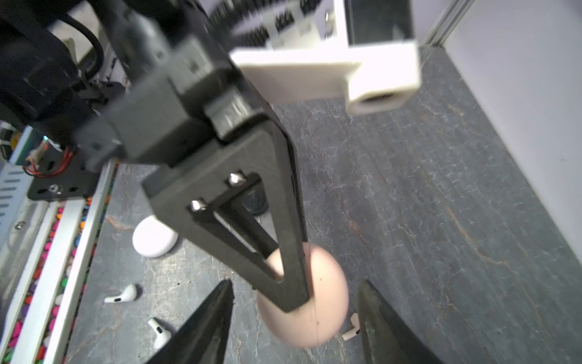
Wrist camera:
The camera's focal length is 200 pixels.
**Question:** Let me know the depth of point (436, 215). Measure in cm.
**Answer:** ~32.9 cm

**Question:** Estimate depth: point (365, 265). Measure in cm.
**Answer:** ~28.3 cm

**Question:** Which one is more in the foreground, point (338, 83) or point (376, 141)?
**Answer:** point (338, 83)

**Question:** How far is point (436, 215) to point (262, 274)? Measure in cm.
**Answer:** ~33.8 cm

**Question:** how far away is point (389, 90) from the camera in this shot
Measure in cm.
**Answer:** ~9.2 cm

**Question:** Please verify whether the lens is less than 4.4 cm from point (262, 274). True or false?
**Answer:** false

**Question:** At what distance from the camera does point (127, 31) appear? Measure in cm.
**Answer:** ~9.6 cm

